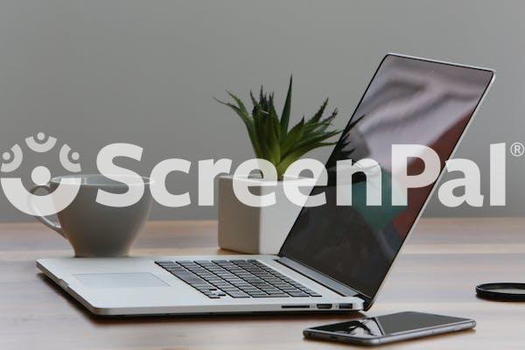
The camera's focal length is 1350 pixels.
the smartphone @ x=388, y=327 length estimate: 13 centimetres
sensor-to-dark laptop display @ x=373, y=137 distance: 125 centimetres
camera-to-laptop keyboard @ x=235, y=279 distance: 116 centimetres
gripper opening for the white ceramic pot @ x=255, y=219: 10 centimetres
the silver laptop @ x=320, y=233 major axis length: 40 centimetres
